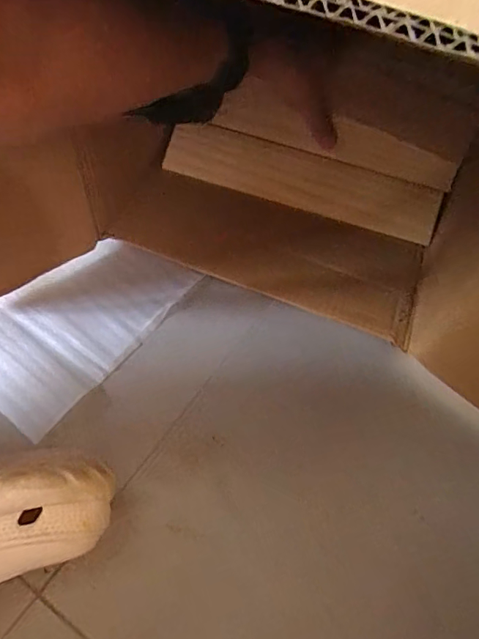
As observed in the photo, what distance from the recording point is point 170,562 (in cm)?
36.5

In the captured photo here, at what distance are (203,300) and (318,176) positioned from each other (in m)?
0.19

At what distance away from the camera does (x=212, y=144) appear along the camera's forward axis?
1.724 ft

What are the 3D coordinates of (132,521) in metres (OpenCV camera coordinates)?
(-0.082, 0.156, 0.371)

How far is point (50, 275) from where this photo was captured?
0.46 meters

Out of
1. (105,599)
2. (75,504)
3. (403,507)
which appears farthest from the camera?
(403,507)

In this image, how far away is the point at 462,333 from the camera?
451mm

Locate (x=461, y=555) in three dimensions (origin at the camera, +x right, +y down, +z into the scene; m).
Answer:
(0.173, 0.184, 0.374)

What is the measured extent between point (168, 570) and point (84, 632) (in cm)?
6.8

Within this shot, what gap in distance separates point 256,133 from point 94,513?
16.07 inches

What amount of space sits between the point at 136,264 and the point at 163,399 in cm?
14.3

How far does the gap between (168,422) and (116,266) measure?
0.552 ft

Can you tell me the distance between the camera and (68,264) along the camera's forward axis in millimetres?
469

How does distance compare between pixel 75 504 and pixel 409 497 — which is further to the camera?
pixel 409 497

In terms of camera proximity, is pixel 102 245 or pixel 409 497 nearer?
pixel 409 497

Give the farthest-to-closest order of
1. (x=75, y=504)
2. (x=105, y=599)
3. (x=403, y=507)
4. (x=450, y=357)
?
(x=450, y=357)
(x=403, y=507)
(x=105, y=599)
(x=75, y=504)

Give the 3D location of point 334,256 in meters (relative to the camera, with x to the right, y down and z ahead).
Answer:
(0.097, -0.064, 0.490)

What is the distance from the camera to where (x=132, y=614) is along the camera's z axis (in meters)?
0.35

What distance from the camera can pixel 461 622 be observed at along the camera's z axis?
35.1 cm

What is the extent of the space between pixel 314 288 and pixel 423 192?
0.17 m

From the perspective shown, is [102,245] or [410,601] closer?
[410,601]

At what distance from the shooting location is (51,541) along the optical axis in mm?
277

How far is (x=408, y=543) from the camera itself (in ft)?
1.25
